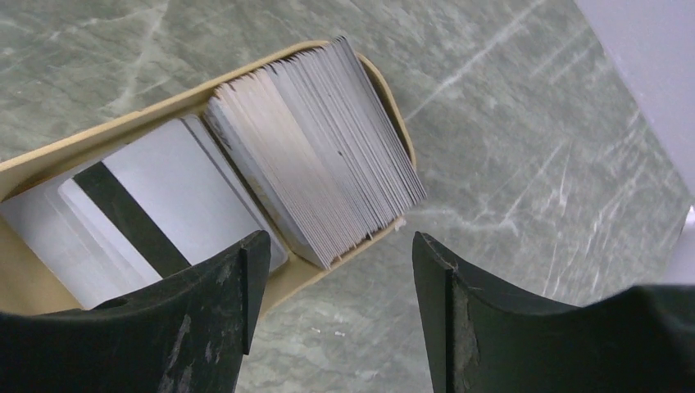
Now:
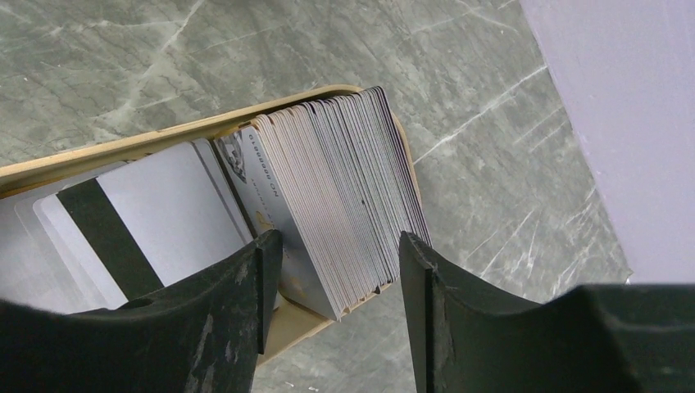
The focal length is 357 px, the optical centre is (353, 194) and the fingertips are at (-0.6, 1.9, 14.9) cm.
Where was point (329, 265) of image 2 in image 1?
[313, 220]
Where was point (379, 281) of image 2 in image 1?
[369, 228]
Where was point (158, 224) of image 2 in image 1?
[163, 193]
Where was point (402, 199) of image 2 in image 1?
[384, 145]
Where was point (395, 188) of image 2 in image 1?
[375, 136]
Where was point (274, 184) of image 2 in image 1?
[245, 148]
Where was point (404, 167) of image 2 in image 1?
[383, 114]
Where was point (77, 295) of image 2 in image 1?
[108, 261]
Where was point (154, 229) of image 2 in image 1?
[160, 197]
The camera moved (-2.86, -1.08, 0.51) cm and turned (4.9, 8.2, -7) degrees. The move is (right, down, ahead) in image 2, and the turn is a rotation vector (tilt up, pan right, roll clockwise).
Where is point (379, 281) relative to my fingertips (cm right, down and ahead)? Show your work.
Match in image 1: (369, 228)
Lens distortion: small
Without the rotation = (369, 228) rotated by (-4.9, -8.2, 7) degrees = (312, 258)
Disparity in x = 312 − 379 = -67 px
Pixels from centre = 312 − 353 = -41 px
Depth = (focal length × move right − pixels from centre × move ahead) ÷ disparity = (357 × (-2.86) − (-41) × 0.51) ÷ (-67) = (-1021.02 − (-20.91)) ÷ (-67) = -1000.11 ÷ (-67) = 14.9 cm
Right of the camera = (x − centre x) × depth ÷ focal length = (379 − 353) × 14.9 ÷ 357 = 1.1 cm
Down from the camera = (y − centre y) × depth ÷ focal length = (281 − 194) × 14.9 ÷ 357 = 3.6 cm
From the fingertips = (right, down, depth) − fingertips = (1.1, 3.6, 14.9) − (-0.6, 1.9, 14.9) = (1.7, 1.7, 0.0) cm
Would closing now pinch that exact spot? maybe
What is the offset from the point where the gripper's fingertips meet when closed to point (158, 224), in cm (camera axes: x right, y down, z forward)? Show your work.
Match in image 1: (163, 193)
Lens distortion: small
Without the rotation = (163, 193) rotated by (-4.9, -8.2, 7) degrees = (91, 196)
Disparity in x = 91 − 158 = -67 px
Pixels from centre = 91 − 353 = -262 px
Depth = (focal length × move right − pixels from centre × move ahead) ÷ disparity = (357 × (-2.86) − (-262) × 0.51) ÷ (-67) = (-1021.02 − (-133.62)) ÷ (-67) = -887.4 ÷ (-67) = 13.2 cm
Right of the camera = (x − centre x) × depth ÷ focal length = (158 − 353) × 13.2 ÷ 357 = -7.2 cm
Down from the camera = (y − centre y) × depth ÷ focal length = (224 − 194) × 13.2 ÷ 357 = 1.1 cm
From the fingertips = (right, down, depth) − fingertips = (-7.2, 1.1, 13.2) − (-0.6, 1.9, 14.9) = (-6.6, -0.8, -1.7) cm
Would closing now pinch that exact spot? no
